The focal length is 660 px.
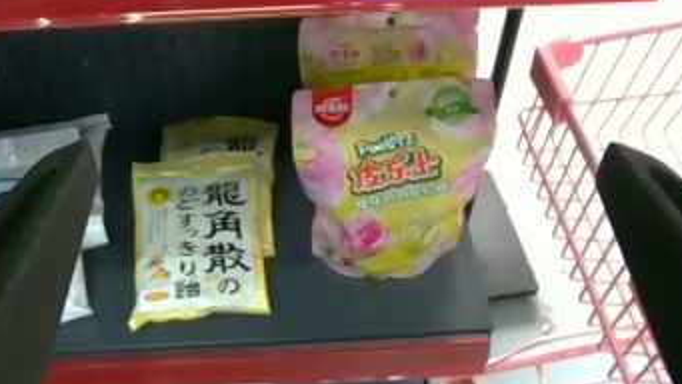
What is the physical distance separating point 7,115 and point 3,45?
4.09 inches

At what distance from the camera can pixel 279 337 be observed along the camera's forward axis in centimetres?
60.4

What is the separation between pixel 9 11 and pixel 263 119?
493 mm

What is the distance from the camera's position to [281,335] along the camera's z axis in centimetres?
60.4

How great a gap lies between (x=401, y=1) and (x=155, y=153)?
1.643 feet

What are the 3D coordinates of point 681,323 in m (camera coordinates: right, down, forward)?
(0.053, 0.021, 0.107)

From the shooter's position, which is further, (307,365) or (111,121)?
(111,121)

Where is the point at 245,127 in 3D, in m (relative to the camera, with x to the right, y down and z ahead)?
(-0.113, -0.075, 0.750)

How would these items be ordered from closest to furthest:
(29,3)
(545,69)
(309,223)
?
(29,3), (545,69), (309,223)

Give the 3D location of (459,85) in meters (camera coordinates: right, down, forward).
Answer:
(0.096, -0.089, 0.555)

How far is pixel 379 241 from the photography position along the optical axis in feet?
1.99

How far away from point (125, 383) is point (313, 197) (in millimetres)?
248

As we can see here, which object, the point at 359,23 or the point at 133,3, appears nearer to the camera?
the point at 133,3

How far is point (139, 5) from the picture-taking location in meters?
0.29

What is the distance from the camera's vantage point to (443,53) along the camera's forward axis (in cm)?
62.5

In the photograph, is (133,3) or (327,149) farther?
(327,149)

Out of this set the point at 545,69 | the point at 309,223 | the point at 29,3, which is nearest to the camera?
the point at 29,3

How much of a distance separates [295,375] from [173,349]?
11.6 cm

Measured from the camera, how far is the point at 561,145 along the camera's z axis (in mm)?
527

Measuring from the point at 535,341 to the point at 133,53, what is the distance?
825 millimetres

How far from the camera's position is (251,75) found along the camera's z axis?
721 millimetres

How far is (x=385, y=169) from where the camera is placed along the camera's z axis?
56.3cm

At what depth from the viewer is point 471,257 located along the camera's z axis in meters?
0.67
